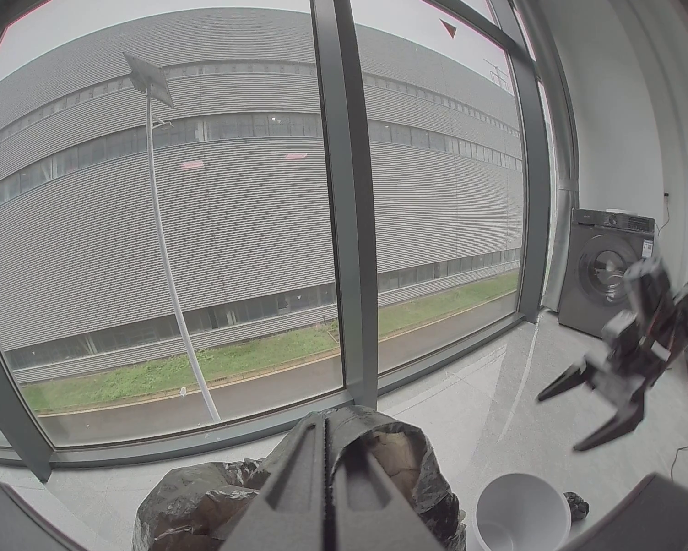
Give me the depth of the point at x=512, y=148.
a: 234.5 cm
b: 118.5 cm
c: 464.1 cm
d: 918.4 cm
b
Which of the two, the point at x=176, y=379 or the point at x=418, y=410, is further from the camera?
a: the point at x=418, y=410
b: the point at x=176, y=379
a
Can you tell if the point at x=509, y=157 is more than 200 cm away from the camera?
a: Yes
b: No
b
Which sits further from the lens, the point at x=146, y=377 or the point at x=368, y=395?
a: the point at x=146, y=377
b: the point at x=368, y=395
b
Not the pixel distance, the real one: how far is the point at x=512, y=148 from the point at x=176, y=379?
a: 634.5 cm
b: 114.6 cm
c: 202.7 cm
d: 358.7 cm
c
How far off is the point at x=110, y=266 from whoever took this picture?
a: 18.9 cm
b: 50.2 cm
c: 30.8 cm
b
